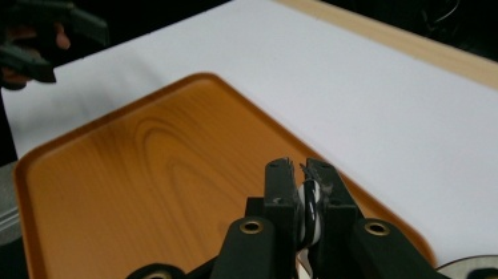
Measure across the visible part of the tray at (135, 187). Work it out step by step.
Real size ≈ 26.7 cm
Opposite edges: (27, 252), (278, 126)
Apparent size = √((278 − 27)² + (252 − 126)²) = 281 px
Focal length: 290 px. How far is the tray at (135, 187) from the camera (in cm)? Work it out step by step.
Depth = focal length × real size ÷ apparent size = 290 × 26.7 ÷ 281 = 27.6 cm
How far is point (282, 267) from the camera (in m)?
0.080
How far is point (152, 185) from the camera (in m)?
0.300
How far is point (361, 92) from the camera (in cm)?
36.5
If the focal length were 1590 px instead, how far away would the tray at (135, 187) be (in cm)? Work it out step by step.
Depth = focal length × real size ÷ apparent size = 1590 × 26.7 ÷ 281 = 151.1 cm
